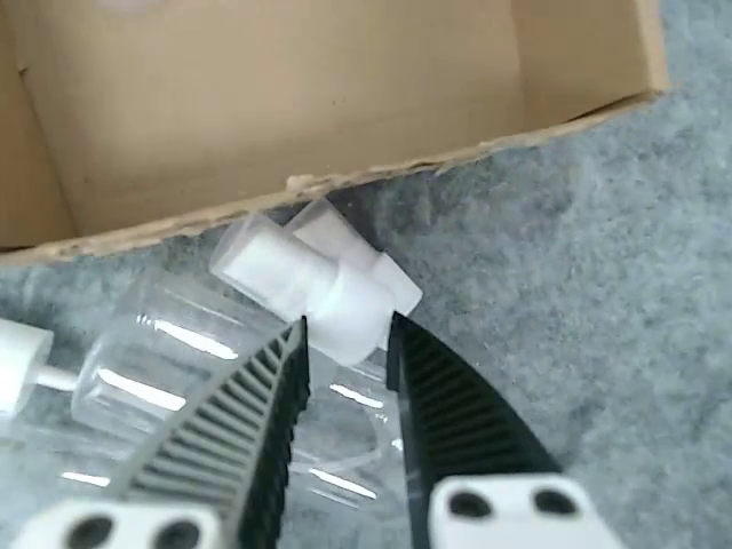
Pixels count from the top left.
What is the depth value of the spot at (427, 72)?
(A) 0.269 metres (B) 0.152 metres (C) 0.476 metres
B

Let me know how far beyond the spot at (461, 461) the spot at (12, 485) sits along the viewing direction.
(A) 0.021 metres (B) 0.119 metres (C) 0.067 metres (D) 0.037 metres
C

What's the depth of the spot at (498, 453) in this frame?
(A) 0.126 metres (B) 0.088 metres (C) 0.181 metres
B

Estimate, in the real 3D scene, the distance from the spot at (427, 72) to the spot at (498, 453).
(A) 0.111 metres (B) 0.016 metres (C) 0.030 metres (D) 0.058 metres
A

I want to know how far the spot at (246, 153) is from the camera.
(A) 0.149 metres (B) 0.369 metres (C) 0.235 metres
A

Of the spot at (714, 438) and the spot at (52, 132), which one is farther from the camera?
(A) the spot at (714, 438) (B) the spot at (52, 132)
A

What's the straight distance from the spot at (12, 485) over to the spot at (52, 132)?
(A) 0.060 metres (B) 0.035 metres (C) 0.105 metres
C

